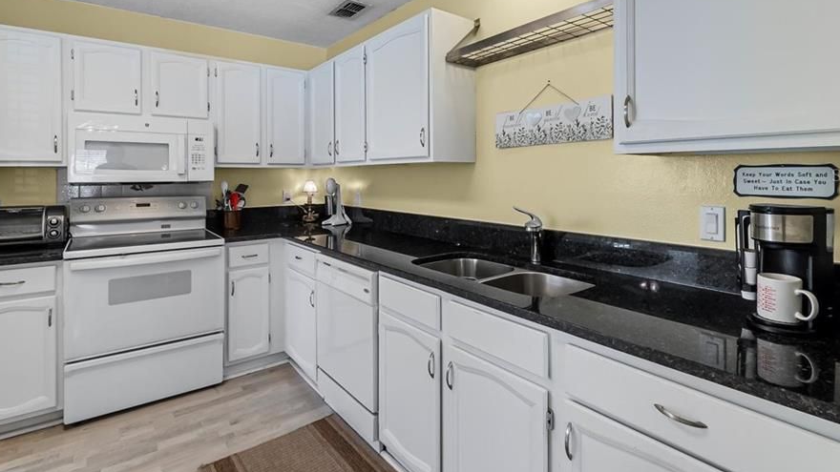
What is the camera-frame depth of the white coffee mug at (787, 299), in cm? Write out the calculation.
Opposite edges: (755, 299), (818, 300)
True span parallel to the image plane ≈ 15.4 cm
Span in pixels = sqrt((818 - 755)^2 + (300 - 299)^2) = 63 px
Focal length ≈ 440 px
Depth = focal length * true span / span in pixels = 440 * 15.4 / 63 = 107.6 cm
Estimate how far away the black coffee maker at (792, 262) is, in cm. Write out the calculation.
Opposite edges: (786, 204), (786, 329)
True span parallel to the image plane ≈ 32.5 cm
Span in pixels = 329 - 204 = 125 px
Depth = focal length * true span / span in pixels = 440 * 32.5 / 125 = 114.4 cm
